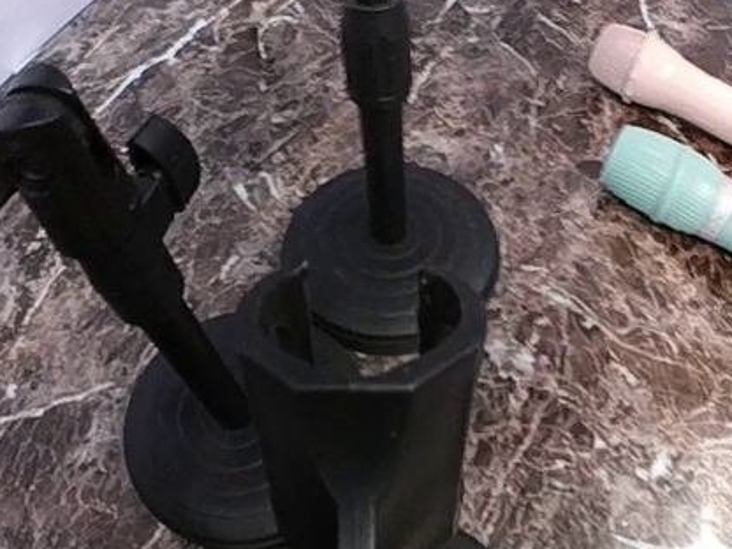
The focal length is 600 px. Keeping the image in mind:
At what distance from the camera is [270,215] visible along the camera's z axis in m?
0.328

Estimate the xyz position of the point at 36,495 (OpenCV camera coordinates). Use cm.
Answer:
(-15.8, 10.5, 24.6)

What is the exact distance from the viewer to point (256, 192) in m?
0.339

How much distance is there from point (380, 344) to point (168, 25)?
0.345 meters

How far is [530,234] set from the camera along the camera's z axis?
0.310 meters

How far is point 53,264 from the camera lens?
322mm

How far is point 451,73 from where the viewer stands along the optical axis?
38.8 cm

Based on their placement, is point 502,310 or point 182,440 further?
point 502,310

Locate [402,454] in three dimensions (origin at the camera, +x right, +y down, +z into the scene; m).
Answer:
(0.005, 0.024, 0.078)

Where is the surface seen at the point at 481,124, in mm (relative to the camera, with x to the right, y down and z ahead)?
(71, -92, 359)

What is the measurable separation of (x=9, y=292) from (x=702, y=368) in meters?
0.379

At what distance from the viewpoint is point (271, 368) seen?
0.261 ft

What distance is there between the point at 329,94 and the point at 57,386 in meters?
0.244

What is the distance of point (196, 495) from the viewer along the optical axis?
229mm

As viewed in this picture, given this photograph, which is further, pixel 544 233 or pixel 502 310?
pixel 544 233

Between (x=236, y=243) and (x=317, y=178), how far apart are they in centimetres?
6.1

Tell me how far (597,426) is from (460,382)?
19.7cm

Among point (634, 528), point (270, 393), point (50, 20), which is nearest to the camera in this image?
point (270, 393)

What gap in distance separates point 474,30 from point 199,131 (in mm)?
209

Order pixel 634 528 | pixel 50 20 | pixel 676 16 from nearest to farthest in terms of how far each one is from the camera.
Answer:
pixel 634 528, pixel 676 16, pixel 50 20

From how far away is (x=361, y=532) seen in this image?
7.6 centimetres

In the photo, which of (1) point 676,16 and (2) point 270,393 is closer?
(2) point 270,393

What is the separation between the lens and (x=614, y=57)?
33.7 cm
